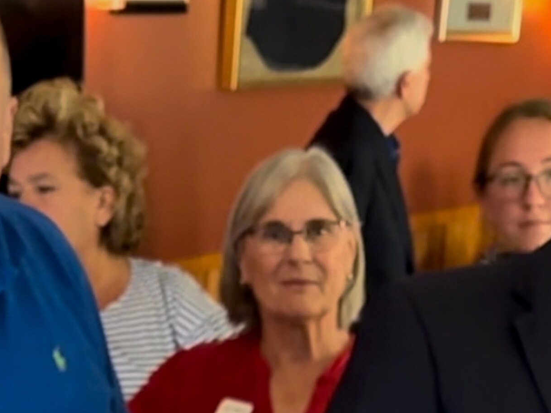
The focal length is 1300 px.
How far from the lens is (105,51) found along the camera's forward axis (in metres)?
4.08

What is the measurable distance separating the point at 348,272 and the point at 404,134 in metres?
3.31

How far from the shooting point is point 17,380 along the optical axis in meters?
1.79

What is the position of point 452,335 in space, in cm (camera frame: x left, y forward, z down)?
(-22, 163, 16)

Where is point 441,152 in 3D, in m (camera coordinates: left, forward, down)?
(-0.78, 6.34, -0.25)

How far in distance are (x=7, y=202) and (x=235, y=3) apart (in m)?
2.66

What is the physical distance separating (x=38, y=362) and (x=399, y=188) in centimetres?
257

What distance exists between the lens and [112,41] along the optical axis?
411cm

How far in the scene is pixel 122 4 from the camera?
402cm

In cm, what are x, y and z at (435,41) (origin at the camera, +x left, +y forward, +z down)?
(-73, 621, -75)

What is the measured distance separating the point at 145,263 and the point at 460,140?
3.49 m

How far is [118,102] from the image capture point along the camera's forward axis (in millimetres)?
4174

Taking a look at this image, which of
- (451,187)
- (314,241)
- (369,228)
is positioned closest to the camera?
(314,241)

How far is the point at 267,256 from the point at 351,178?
57.9 inches

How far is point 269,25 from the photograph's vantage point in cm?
487

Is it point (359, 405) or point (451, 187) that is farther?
point (451, 187)

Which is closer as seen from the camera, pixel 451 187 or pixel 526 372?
pixel 526 372

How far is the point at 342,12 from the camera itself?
17.6 feet

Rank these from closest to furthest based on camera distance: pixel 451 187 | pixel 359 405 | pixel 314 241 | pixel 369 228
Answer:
pixel 359 405
pixel 314 241
pixel 369 228
pixel 451 187

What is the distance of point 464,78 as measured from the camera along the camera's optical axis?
6444 millimetres

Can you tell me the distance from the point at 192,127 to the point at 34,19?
1099mm

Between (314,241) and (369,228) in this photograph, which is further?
(369,228)

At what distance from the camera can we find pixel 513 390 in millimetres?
1617
